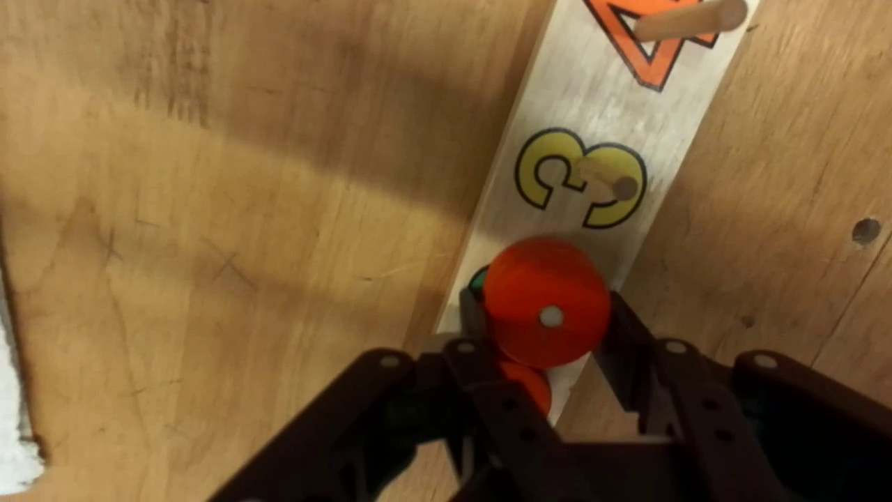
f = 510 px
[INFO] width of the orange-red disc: 35 mm
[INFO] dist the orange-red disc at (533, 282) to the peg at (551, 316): 12 mm
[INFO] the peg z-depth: 147 mm
